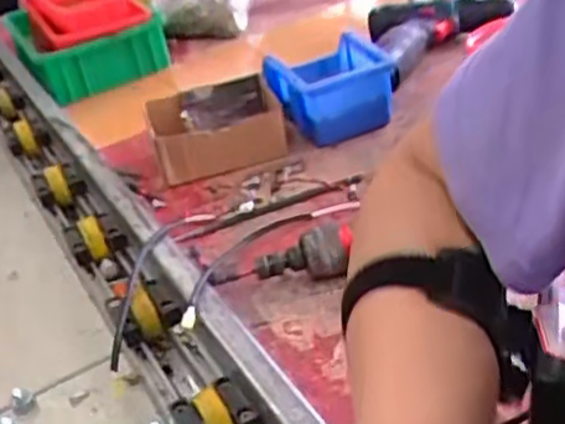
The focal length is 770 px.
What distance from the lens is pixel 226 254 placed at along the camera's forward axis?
683 millimetres

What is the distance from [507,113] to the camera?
29.6 cm

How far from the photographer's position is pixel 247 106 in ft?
3.125

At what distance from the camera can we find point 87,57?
117.6 cm

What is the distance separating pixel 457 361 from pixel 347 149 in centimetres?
53.8

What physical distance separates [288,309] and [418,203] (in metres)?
0.224

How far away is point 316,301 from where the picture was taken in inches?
23.98

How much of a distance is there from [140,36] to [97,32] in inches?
2.54

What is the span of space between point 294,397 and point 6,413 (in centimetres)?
29.1

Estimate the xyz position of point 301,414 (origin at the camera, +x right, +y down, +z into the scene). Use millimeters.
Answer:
(12, 131, 498)

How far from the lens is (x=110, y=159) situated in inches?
36.07

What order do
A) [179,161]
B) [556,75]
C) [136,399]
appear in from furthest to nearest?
[179,161] > [136,399] > [556,75]

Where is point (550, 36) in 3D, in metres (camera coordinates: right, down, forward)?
(0.095, -0.062, 0.268)

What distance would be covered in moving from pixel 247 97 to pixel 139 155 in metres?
0.147

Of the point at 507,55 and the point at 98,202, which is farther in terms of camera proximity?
the point at 98,202

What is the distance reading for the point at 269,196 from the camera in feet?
2.483

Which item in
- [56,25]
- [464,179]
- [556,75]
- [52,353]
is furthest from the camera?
[56,25]

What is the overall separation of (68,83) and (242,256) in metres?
0.598

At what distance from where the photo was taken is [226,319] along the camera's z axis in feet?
1.970

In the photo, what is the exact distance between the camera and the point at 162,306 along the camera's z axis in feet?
2.230

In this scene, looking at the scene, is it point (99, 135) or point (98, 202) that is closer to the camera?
point (98, 202)

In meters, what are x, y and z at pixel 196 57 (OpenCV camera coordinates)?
(-0.143, -0.256, 1.285)

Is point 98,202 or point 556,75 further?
point 98,202
